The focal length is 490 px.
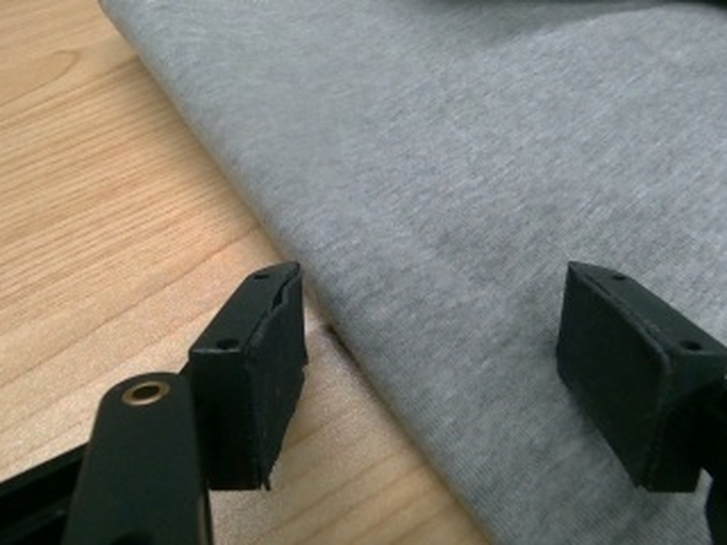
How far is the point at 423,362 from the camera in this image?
0.291 ft

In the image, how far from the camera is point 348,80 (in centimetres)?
13.4

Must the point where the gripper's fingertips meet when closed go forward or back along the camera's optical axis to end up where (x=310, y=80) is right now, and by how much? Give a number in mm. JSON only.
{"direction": "forward", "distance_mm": 21}

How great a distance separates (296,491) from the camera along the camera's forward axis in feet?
0.312

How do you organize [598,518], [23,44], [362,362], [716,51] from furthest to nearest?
[23,44] > [716,51] > [362,362] > [598,518]

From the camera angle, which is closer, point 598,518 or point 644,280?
point 598,518

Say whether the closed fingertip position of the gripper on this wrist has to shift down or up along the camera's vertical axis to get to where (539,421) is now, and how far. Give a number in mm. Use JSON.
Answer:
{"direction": "down", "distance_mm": 18}

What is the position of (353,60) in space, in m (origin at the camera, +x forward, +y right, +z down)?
(0.141, -0.003, -0.061)

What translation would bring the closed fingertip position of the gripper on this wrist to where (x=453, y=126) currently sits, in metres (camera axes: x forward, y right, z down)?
(0.009, 0.008, -0.044)

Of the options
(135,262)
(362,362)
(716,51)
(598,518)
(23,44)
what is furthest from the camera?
(23,44)

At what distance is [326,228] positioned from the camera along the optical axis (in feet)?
0.336

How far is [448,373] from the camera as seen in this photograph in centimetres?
8.8

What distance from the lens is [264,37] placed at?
148 millimetres

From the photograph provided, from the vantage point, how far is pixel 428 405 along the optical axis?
86mm

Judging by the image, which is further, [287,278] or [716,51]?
[716,51]

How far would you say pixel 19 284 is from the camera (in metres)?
0.120

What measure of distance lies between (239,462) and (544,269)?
66 mm

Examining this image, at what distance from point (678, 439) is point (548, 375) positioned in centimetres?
2.5

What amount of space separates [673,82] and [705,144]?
28 millimetres

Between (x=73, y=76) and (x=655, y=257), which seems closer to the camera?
(x=655, y=257)

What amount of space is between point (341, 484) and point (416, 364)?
0.095ft

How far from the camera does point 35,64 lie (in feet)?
0.532

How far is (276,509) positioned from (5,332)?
74 mm

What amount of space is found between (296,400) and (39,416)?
0.053 meters

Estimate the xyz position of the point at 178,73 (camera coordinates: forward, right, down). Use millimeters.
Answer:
(135, -50, -54)

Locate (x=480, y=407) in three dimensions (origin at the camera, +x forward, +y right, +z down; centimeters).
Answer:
(8.5, 2.0, 2.3)

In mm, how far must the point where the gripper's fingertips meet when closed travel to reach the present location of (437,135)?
42
